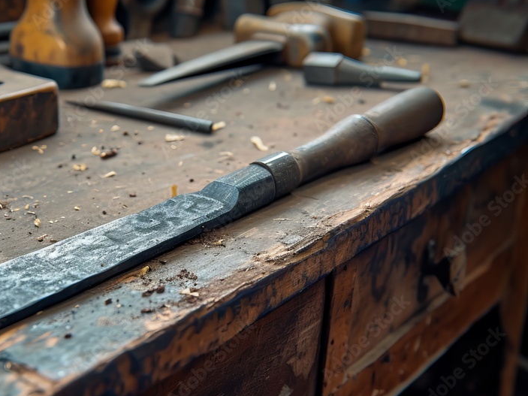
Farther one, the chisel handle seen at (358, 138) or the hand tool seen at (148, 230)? The chisel handle is the farther one.
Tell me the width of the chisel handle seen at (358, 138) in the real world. Roughly 28 mm.
